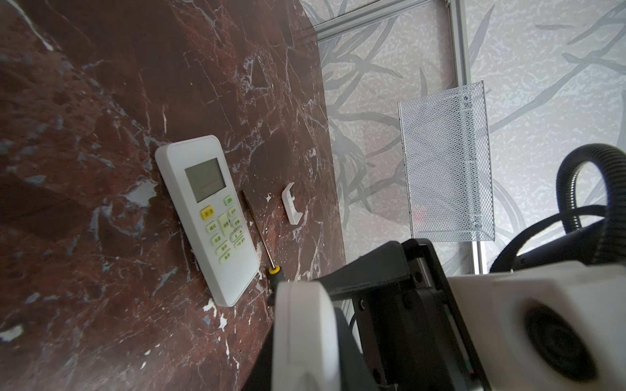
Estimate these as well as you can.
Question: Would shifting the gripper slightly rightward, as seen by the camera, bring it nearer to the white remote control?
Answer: no

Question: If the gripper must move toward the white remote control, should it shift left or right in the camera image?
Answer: left

